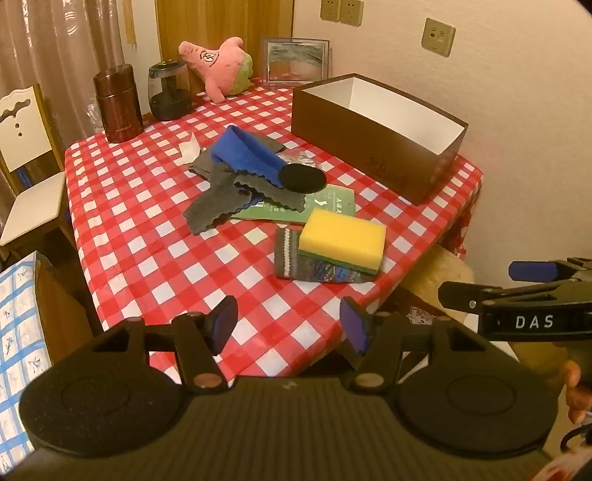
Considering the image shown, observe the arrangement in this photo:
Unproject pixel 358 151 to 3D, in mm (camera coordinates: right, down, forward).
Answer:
(130, -160, 495)

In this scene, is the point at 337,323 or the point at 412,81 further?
the point at 412,81

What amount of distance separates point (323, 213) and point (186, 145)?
38.5cm

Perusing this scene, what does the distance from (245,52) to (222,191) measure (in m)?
0.560

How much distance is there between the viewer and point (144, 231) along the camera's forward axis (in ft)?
1.336

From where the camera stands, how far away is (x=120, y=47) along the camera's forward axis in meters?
0.975

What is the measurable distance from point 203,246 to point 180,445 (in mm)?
371

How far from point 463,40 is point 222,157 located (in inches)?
24.81

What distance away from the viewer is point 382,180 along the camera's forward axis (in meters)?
0.493

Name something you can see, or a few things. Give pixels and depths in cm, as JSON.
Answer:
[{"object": "yellow rectangular foam sponge", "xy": [342, 239], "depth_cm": 35.2}, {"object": "striped knitted cloth", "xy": [296, 261], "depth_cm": 36.7}]

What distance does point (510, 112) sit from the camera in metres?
0.440

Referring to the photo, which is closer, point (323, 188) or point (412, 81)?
point (323, 188)

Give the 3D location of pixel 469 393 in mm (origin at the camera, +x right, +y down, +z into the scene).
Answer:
(42, 37, 46)

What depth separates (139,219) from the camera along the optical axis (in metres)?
0.424

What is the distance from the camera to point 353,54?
70.9cm

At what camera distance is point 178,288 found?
1.129ft

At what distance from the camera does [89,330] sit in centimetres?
97.0

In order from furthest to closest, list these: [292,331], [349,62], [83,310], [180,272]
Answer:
[83,310] → [349,62] → [180,272] → [292,331]
